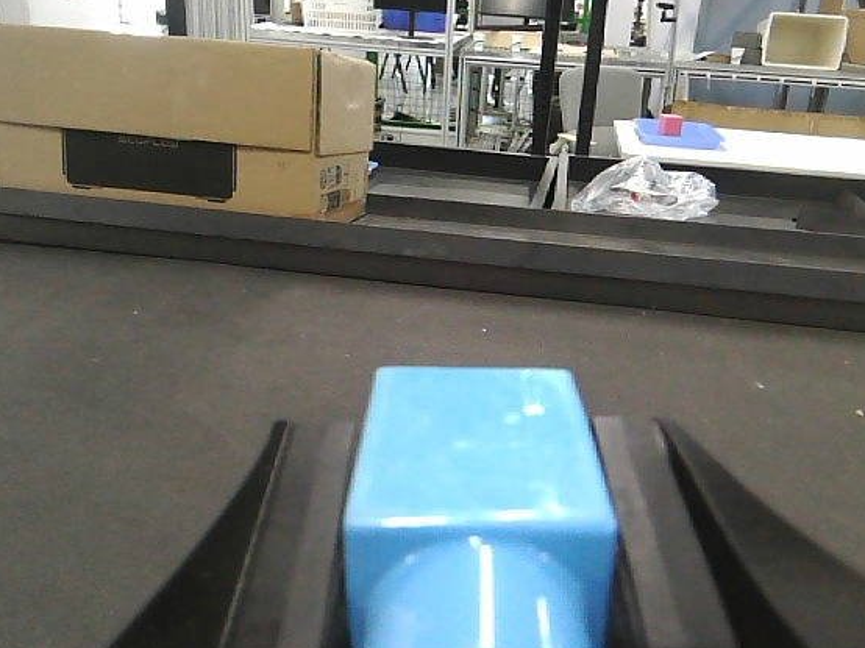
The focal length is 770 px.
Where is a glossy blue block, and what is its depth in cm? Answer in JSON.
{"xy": [478, 456], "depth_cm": 9.2}
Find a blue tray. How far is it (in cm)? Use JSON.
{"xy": [689, 135], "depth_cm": 215.2}
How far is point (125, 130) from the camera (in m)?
1.000
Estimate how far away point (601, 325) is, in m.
0.907
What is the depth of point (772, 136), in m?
2.318
